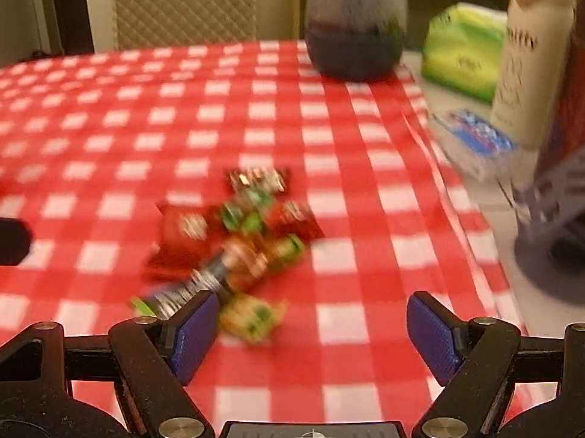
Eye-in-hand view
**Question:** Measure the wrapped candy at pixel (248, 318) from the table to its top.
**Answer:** Its top is 1.6 centimetres up.

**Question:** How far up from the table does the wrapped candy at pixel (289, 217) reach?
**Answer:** It's 1.6 centimetres tall.

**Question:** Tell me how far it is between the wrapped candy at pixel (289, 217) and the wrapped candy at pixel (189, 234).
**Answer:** About 6.7 centimetres, straight-line.

